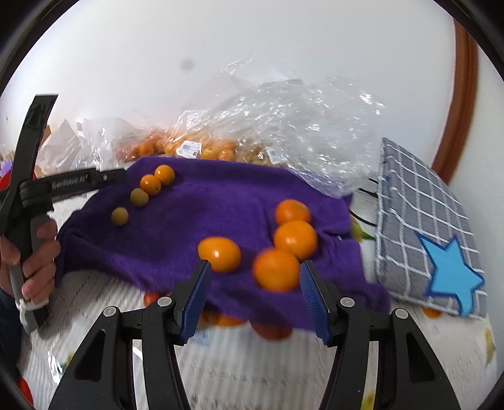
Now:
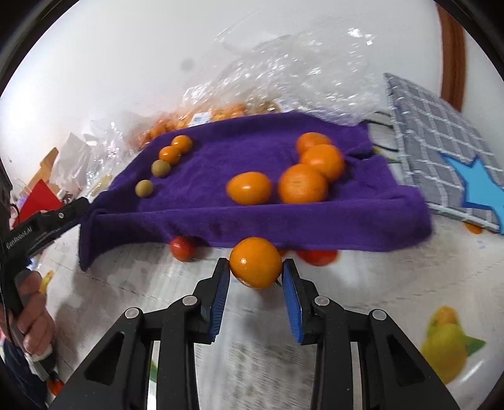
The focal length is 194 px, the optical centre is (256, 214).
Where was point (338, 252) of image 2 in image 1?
[291, 330]
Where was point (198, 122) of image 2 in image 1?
[186, 150]
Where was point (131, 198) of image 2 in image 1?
[105, 224]
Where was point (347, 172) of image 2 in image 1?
[319, 250]
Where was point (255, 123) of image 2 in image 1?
[241, 171]
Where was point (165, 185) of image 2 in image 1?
[140, 218]
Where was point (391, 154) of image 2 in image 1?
[369, 228]
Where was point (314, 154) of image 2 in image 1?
[290, 231]
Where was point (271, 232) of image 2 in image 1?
[232, 306]
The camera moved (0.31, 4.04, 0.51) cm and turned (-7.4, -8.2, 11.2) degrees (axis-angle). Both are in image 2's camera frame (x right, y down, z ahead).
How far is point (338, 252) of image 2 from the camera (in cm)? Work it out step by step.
In image 1: (291, 330)
Lens distortion: too large to triangulate
Estimated depth: about 14.0 cm
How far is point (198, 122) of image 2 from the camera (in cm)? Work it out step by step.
In image 1: (186, 150)
Lens distortion: too large to triangulate
Estimated depth: about 36.0 cm
